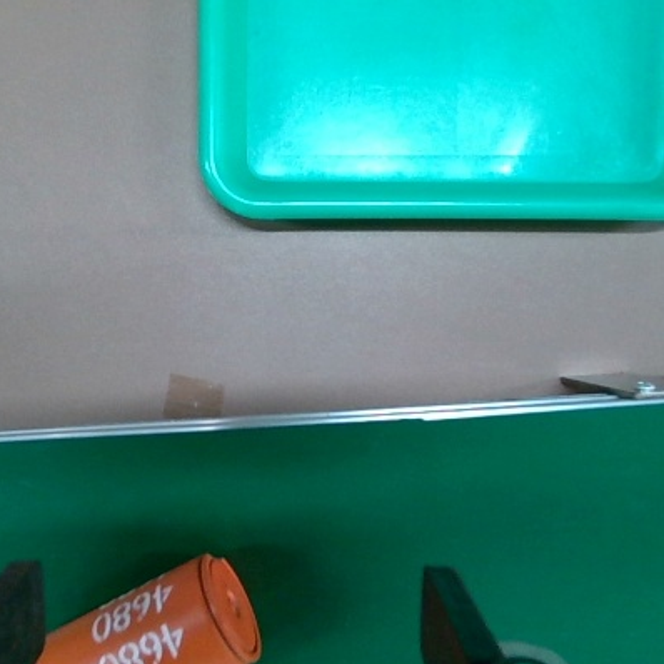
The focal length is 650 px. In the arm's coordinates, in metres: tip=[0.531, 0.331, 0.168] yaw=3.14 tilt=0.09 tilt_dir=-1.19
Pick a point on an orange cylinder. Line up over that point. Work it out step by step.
Orange cylinder: pixel (174, 636)
Where the gripper would land: (261, 483)
Error right in the image: about -0.027 m
Error up in the image: about -0.040 m
Image right, in the arm's axes = (cos(yaw), sin(yaw)) = (cos(3.14), sin(3.14)) = (-1.000, 0.002)
Image up, in the arm's axes = (-sin(yaw), cos(yaw)) = (-0.002, -1.000)
Move = error right * image right + error up * image up = -0.027 * (-1.000, 0.002) + (-0.040) * (-0.002, -1.000) = (0.027, 0.040) m
Target = tip + move = (0.531, 0.331) + (0.027, 0.040) = (0.558, 0.371) m
Length of the move = sqrt(0.027^2 + 0.040^2) = 0.048 m
Already lined up (within 0.02 m)? 0.048 >= 0.02, so no
